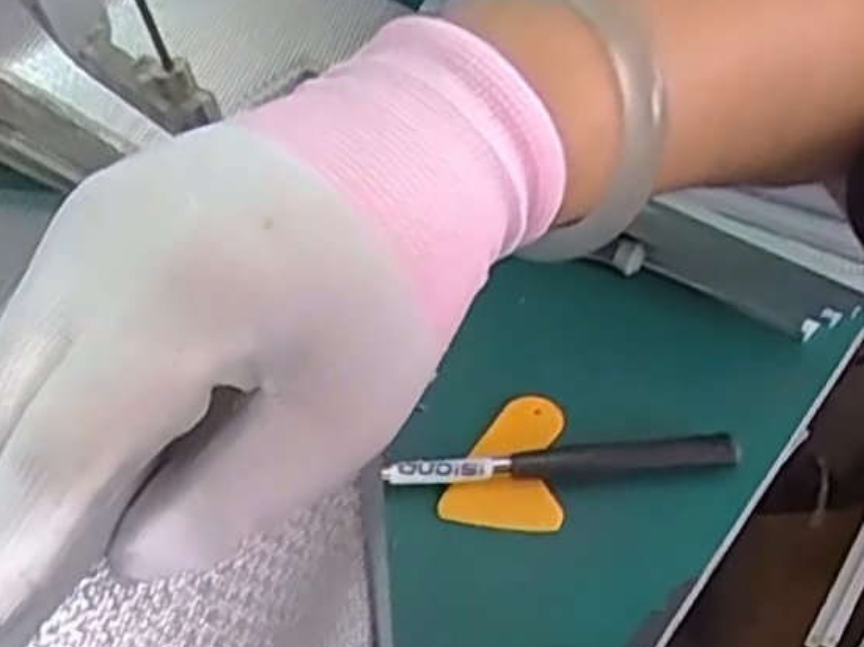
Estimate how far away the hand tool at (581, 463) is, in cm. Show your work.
Opposite edges: (382, 472), (738, 450)
Physical span across the line of sight: about 21.4 cm
Apparent span = sqrt((738 - 382)^2 + (472 - 450)^2) = 357 px
Focal length: about 1080 px
Depth = focal length * physical span / apparent span = 1080 * 21.4 / 357 = 64.7 cm
